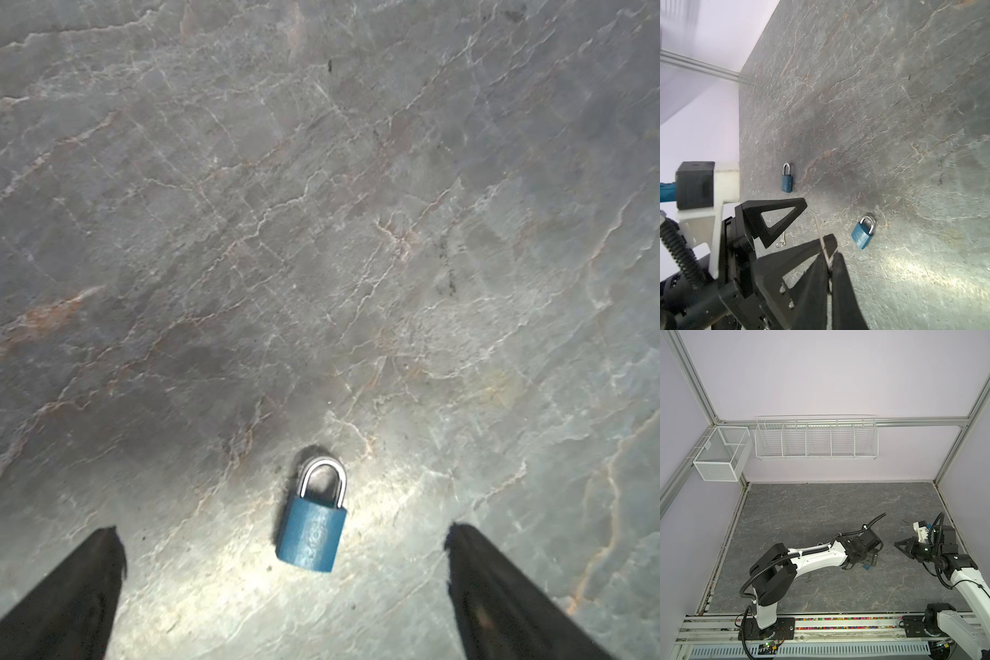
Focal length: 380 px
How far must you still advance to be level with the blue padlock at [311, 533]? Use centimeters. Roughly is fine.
4 cm along the approach axis.
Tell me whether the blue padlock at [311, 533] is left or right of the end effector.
Right for the blue padlock at [311, 533].
